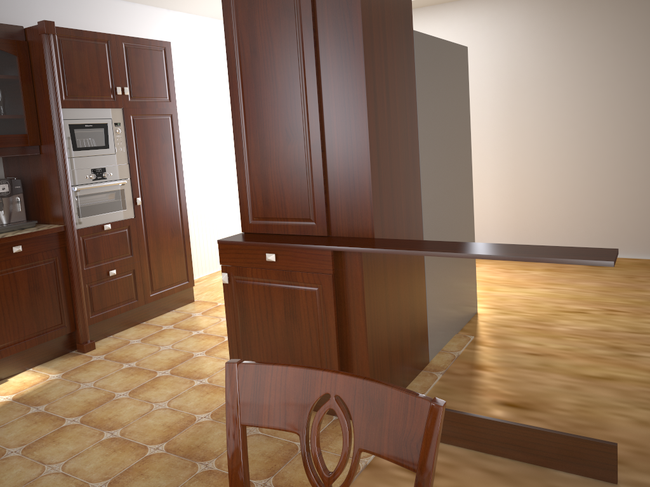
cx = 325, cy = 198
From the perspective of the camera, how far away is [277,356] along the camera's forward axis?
102 inches

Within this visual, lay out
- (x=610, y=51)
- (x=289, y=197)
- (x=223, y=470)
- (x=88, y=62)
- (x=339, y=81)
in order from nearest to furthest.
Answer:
(x=223, y=470) → (x=339, y=81) → (x=289, y=197) → (x=88, y=62) → (x=610, y=51)

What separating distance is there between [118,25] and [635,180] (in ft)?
14.9

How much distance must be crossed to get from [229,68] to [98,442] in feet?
5.86

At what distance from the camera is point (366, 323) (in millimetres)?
2385

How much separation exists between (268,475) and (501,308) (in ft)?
7.39

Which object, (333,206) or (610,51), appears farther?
(610,51)

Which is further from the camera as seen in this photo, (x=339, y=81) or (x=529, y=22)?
(x=529, y=22)

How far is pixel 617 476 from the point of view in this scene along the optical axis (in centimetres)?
193

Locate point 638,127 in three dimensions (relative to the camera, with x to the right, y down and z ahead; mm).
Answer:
(2678, -611, 4788)

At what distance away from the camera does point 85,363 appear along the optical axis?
132 inches

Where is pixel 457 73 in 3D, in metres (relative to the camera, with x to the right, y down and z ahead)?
(0.81, -0.76, 3.42)

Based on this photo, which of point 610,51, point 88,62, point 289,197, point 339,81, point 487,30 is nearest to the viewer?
point 339,81

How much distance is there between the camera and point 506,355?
10.1 ft

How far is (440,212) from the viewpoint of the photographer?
3.16m

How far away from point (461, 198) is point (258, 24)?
1.68m

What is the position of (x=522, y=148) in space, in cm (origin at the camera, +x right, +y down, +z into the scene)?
(187, -47, 530)

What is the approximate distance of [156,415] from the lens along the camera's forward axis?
2643 mm

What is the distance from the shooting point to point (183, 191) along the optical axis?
4340 millimetres

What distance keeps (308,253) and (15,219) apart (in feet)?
6.88

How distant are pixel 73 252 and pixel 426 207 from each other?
7.11 feet

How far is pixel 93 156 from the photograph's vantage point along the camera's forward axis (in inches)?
145
